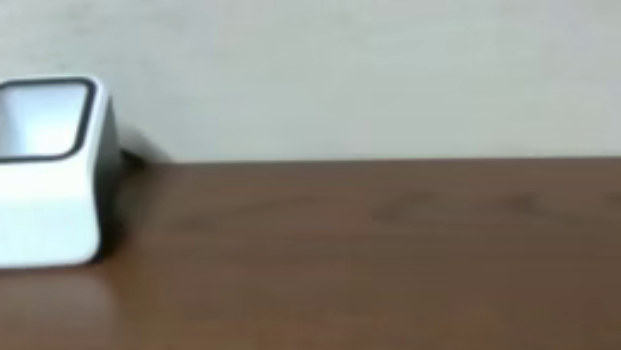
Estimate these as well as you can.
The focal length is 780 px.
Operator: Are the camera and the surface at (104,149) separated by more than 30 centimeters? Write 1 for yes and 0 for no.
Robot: 1
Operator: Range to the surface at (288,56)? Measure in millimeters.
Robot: 592
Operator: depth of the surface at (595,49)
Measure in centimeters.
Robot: 56.7
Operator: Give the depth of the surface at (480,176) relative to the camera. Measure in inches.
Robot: 22.8
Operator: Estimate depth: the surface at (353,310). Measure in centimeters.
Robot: 42.8
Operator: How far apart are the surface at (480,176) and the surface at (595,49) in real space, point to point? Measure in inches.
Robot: 4.8
